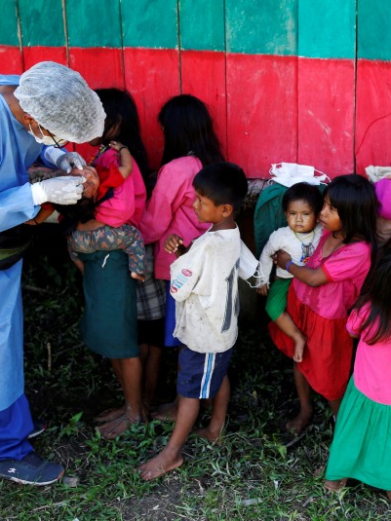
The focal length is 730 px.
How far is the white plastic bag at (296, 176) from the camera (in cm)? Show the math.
Edges: (269, 174), (329, 178)
True size ≈ 28.8 cm
Apparent size = √((329 - 269)² + (178 - 174)²) = 60 px
Depth = focal length × true size / apparent size = 730 × 28.8 / 60 = 350.4 cm
